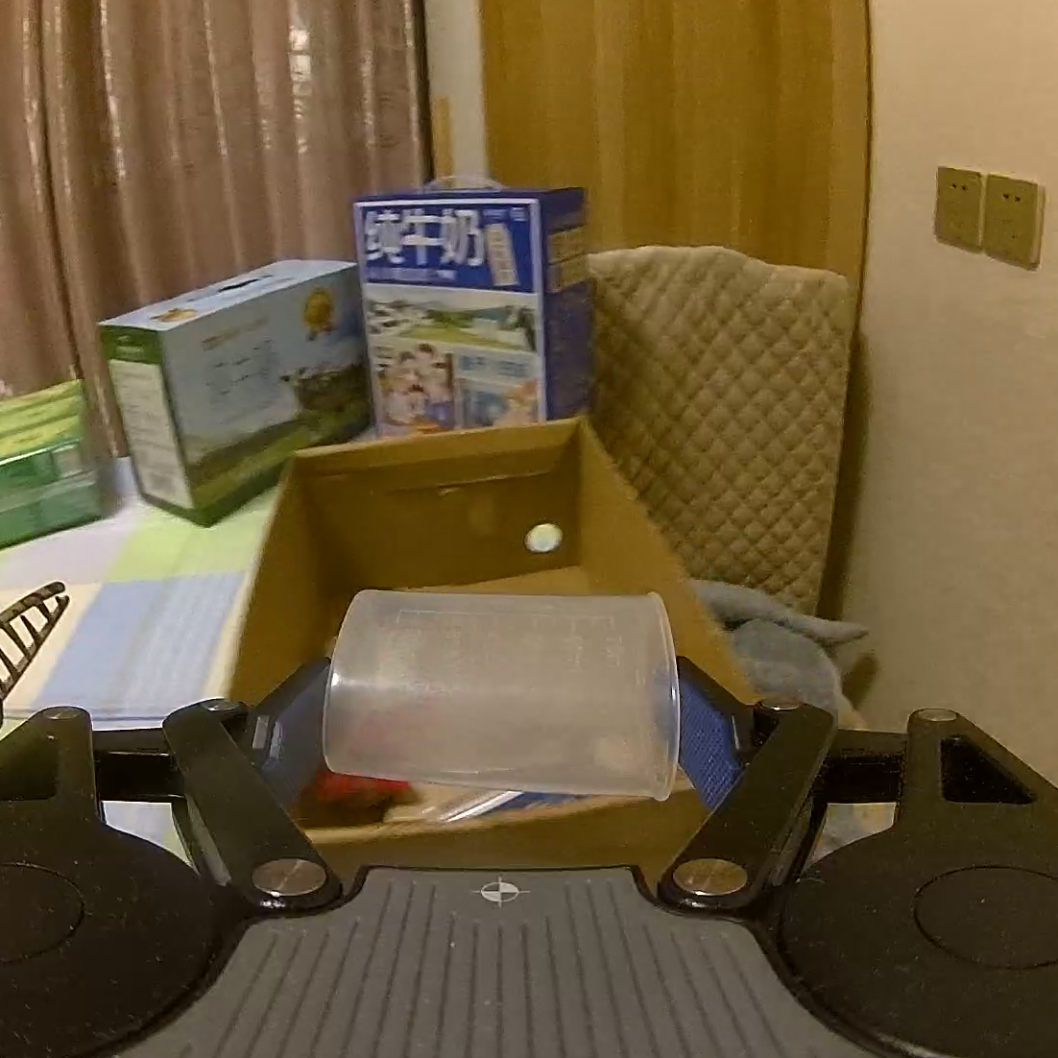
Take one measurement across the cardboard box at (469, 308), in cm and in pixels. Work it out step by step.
Real size ≈ 23.3 cm
Edges: (366, 318), (590, 297)
Apparent size = √((590 - 366)² + (318 - 297)²) = 225 px
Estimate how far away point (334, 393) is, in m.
0.771
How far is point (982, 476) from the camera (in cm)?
66.8
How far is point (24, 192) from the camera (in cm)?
127.8
